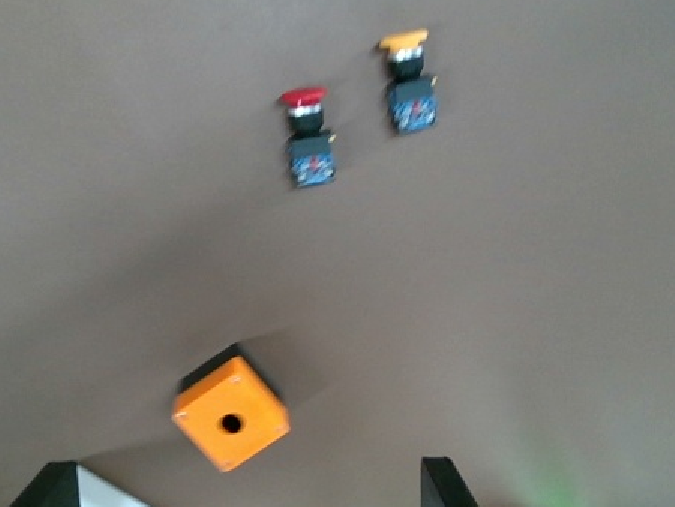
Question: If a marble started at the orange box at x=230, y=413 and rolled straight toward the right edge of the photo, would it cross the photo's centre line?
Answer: yes

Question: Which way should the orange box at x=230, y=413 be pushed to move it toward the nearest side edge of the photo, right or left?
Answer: left

